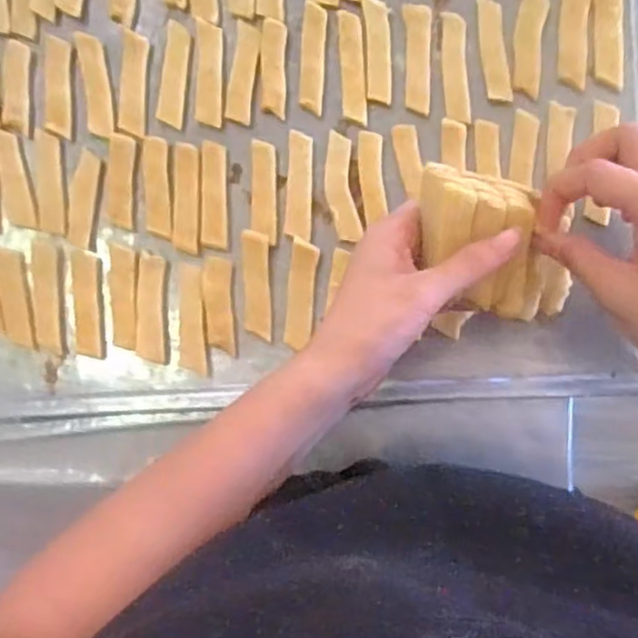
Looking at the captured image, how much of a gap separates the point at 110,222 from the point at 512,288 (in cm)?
26.1

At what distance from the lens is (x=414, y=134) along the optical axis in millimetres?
420

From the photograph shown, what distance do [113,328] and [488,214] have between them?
0.25m

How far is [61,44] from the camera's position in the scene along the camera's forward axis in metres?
0.47

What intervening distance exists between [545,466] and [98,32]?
1.296 feet

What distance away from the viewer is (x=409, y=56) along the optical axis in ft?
1.40

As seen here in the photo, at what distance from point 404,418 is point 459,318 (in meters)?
0.07

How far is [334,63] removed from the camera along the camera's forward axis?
0.43 meters

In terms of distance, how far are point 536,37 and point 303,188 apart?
0.17 metres

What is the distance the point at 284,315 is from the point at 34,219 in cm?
17.5

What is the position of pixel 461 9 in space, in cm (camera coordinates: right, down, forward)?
(8.9, -18.8, 41.9)

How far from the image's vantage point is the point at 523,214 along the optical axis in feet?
1.05

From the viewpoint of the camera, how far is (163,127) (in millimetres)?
456

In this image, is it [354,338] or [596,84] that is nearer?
[354,338]

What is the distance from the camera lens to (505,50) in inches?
16.20

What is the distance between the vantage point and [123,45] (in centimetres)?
46.4

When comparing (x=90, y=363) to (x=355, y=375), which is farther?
(x=90, y=363)

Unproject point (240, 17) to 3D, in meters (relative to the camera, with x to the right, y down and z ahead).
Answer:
(-0.047, -0.189, 0.450)

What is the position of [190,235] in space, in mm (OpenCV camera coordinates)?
(-79, -51, 443)

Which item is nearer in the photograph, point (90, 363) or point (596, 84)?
point (596, 84)

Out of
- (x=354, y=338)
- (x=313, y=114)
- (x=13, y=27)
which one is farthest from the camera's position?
(x=13, y=27)

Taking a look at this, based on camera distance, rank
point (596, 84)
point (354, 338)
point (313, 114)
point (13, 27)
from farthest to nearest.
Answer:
point (13, 27)
point (313, 114)
point (596, 84)
point (354, 338)

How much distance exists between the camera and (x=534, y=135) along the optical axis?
0.40 m
